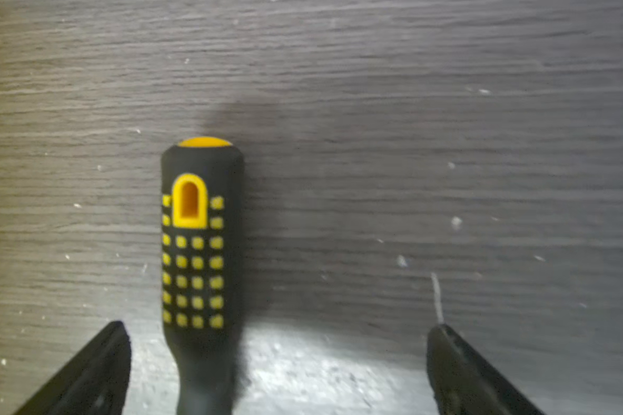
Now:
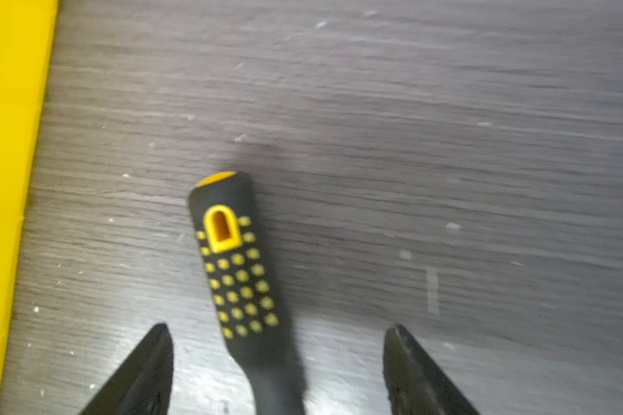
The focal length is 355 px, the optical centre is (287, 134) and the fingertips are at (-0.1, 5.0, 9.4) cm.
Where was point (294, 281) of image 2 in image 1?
[274, 306]
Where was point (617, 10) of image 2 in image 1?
out of view
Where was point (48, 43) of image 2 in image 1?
out of view
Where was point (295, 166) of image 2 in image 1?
[262, 172]
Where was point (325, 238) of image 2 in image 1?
[305, 251]
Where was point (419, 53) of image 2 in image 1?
[395, 15]
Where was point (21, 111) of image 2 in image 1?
out of view
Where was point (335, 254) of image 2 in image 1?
[319, 269]
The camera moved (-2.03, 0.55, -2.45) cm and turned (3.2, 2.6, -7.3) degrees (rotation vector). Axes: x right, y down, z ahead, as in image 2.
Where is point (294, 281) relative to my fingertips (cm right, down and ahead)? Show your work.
Match in image 1: (274, 306)
Lens distortion: small
Without the rotation = (274, 306) rotated by (-3.2, -2.6, 7.3) degrees = (233, 328)
Shift in x = 233 - 294 = -61 px
Pixels from centre = 233 - 287 = -54 px
Depth = (focal length · move right - pixels from centre · move ahead) / shift = (355 · (-2.03) - (-54) · (-2.45)) / (-61) = (-720.65 - 132.3) / (-61) = -852.95 / (-61) = 14.0 cm
Right of the camera ≈ 0.3 cm
Down from the camera ≈ 5.4 cm
From the fingertips = (right, down, depth) - fingertips = (0.3, 5.4, 14.0) - (-0.1, 5.0, 9.4) = (0.4, 0.4, 4.6) cm
Would the fingertips close on that exact spot? no
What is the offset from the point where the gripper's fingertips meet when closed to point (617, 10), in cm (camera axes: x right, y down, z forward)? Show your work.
Match in image 1: out of view, so can't triangulate
Estimated depth ≈ 14.4 cm
Right of the camera ≈ 13.5 cm
Down from the camera ≈ -4.7 cm
From the fingertips = (right, down, depth) - fingertips = (13.5, -4.7, 14.4) - (-0.1, 5.0, 9.4) = (13.6, -9.7, 5.0) cm
Would the fingertips close on that exact spot? no
